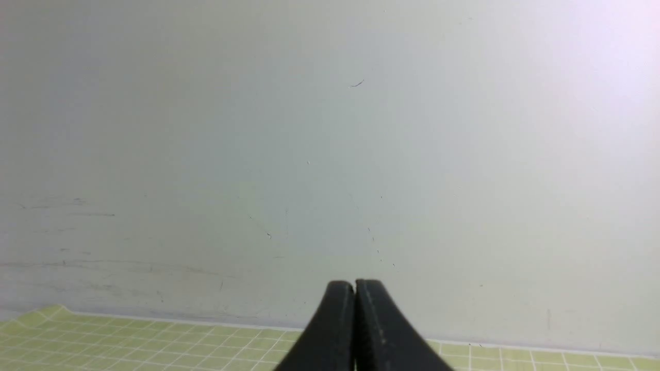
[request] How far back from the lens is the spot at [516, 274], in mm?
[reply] 784 mm.
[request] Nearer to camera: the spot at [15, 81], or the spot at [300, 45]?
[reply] The spot at [300, 45].
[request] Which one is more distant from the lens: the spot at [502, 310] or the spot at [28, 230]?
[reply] The spot at [28, 230].
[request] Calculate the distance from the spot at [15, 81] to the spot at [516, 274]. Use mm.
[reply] 1067 mm.
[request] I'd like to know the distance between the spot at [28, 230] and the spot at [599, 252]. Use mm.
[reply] 1149 mm.
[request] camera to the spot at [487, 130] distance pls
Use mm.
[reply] 760 mm.
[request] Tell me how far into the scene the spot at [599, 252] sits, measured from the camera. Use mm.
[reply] 744 mm.
